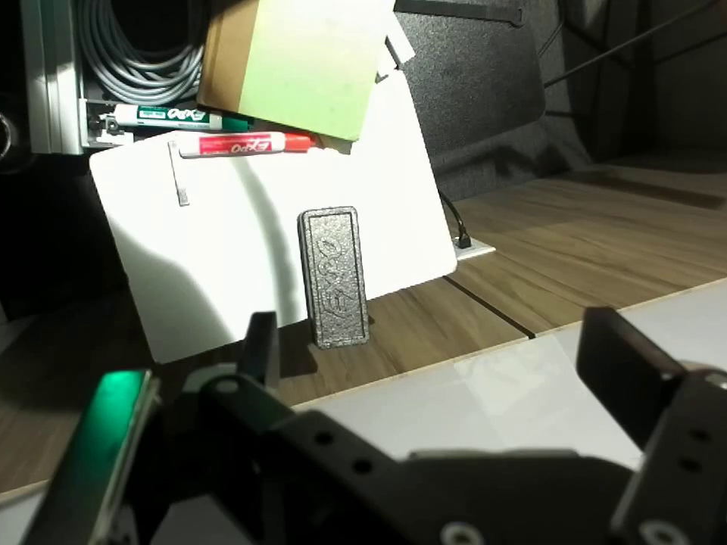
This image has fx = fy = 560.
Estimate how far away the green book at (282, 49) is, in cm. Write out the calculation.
True span ≈ 14.9 cm
Edges: (208, 33), (376, 71)
Span in the image = √((376 − 208)² + (71 − 33)²) = 172 px
Distance from the camera = focal length × true span / span in the image = 560 × 14.9 / 172 = 48.5 cm
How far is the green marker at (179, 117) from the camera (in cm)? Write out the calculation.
True span ≈ 11.8 cm
Edges: (113, 114), (249, 121)
Span in the image = √((249 − 113)² + (121 − 114)²) = 136 px
Distance from the camera = focal length × true span / span in the image = 560 × 11.8 / 136 = 48.6 cm
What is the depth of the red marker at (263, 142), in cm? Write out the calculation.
True span ≈ 12.0 cm
Edges: (178, 147), (312, 140)
Span in the image = √((312 − 178)² + (147 − 140)²) = 134 px
Distance from the camera = focal length × true span / span in the image = 560 × 12.0 / 134 = 50.1 cm
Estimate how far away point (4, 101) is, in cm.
47.5
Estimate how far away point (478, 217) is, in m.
1.378
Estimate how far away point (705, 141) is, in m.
1.457
